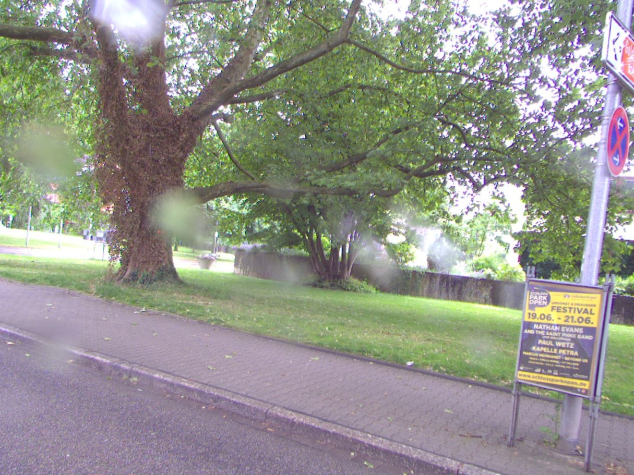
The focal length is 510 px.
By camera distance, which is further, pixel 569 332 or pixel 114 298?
pixel 114 298

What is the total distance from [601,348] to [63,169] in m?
21.8

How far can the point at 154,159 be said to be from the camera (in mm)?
13323

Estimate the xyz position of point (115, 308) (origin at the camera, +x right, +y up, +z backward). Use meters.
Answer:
(-4.19, -1.42, -10.58)

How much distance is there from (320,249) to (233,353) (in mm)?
19249

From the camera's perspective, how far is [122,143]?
1189 centimetres

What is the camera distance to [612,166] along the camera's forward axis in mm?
4615

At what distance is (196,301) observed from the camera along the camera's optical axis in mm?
11925

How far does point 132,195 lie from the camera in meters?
13.1

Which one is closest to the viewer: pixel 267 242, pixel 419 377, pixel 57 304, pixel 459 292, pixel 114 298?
pixel 419 377

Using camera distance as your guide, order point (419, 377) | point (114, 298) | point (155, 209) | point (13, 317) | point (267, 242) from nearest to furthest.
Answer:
1. point (419, 377)
2. point (13, 317)
3. point (114, 298)
4. point (155, 209)
5. point (267, 242)

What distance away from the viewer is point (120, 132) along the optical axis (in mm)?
11718

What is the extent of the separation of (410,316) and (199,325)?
7.74 m

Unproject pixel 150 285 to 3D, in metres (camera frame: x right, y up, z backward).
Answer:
(-4.28, -1.18, -13.06)

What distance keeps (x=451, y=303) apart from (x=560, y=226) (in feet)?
21.6

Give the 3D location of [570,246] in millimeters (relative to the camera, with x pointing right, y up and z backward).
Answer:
(8713, -331, -17883)

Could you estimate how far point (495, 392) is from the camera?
6.76 meters

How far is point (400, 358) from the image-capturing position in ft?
25.3

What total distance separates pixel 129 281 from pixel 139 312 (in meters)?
3.27

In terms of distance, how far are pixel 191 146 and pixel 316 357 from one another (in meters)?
8.34

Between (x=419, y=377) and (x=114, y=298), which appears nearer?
(x=419, y=377)

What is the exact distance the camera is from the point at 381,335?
383 inches

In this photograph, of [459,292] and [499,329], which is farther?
[459,292]
